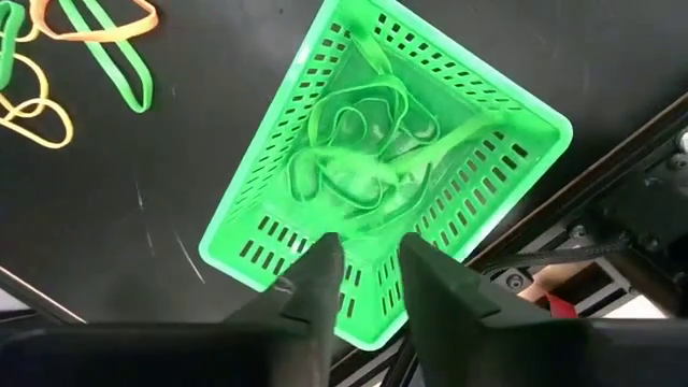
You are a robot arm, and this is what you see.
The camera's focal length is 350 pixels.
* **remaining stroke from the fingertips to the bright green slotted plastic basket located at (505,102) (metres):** 0.053
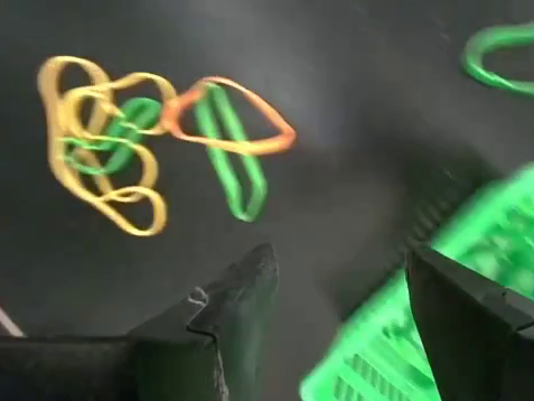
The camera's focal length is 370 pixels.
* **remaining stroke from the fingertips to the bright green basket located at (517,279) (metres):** 0.075
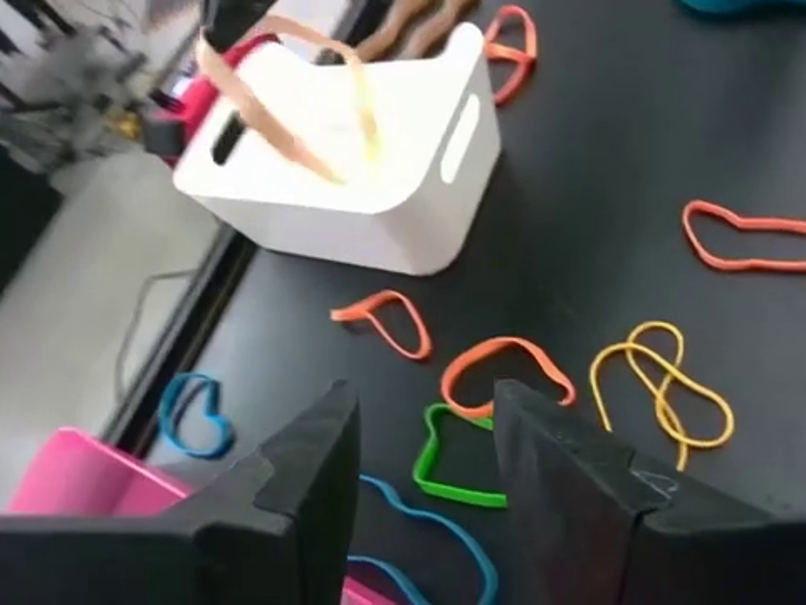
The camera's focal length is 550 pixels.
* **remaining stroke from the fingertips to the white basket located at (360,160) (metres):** 0.331
